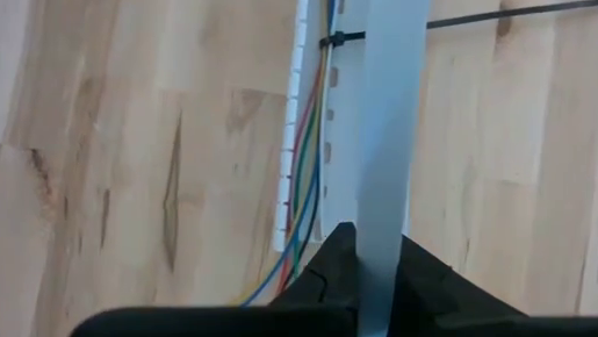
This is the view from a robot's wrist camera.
[INFO] the ziptie at (535, 9) depth value: 25.4 cm.
[INFO] camera-to-point (202, 16) distance: 25.0 cm.
[INFO] camera depth of point (203, 219): 24.2 cm.
[INFO] farther from lens, point (72, 162) or point (370, 270): Point (72, 162).
